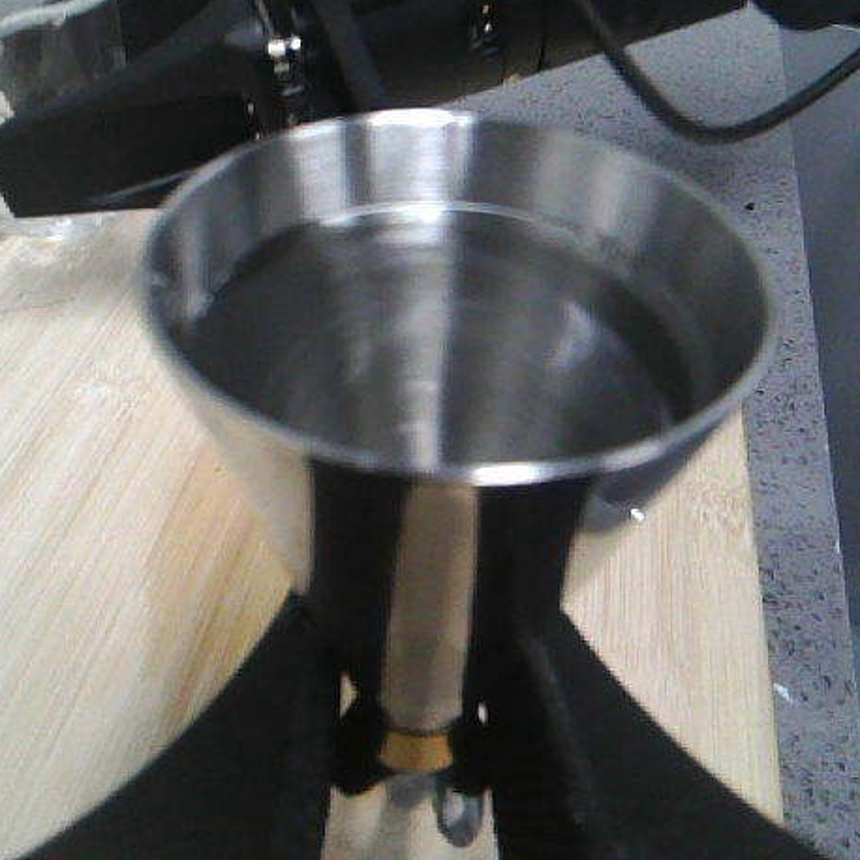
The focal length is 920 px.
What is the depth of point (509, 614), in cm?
8.6
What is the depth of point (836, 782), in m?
0.206
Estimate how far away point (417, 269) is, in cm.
11.7
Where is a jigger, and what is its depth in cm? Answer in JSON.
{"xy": [453, 333], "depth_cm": 11.9}
